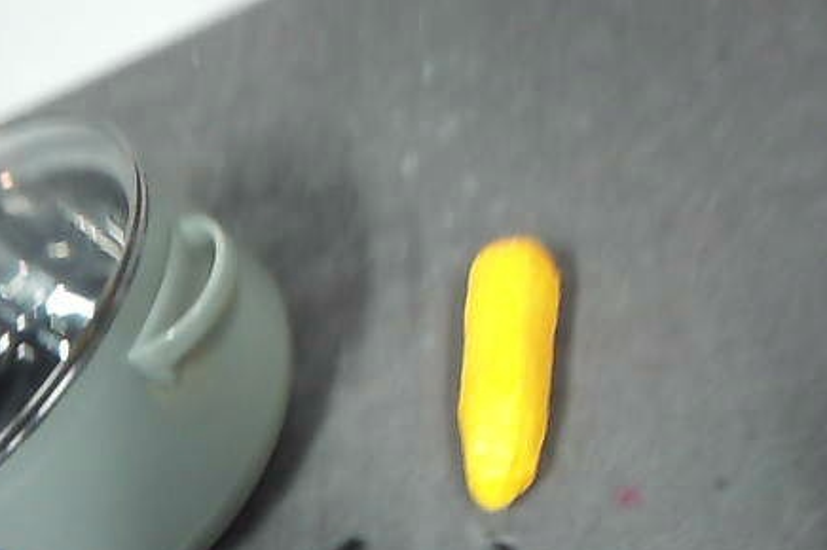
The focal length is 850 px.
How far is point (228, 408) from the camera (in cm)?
39.1
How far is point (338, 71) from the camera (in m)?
0.598
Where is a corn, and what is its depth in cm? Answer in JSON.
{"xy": [514, 272], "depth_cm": 39.1}
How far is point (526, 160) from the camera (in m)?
0.476
